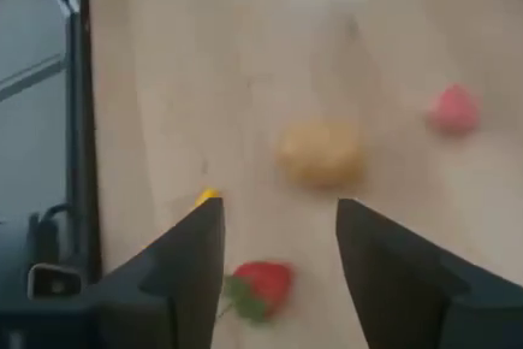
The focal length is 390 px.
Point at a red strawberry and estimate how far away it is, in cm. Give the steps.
Position in the image: (259, 284)
Endpoints: (253, 320), (261, 262)
Apparent size = sqrt((261 - 253)^2 + (320 - 262)^2) = 59 px
Real size ≈ 3.5 cm
Depth = focal length * real size / apparent size = 390 * 3.5 / 59 = 23.1 cm
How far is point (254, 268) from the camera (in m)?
0.225
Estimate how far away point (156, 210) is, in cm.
29.0
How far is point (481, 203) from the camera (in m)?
0.223
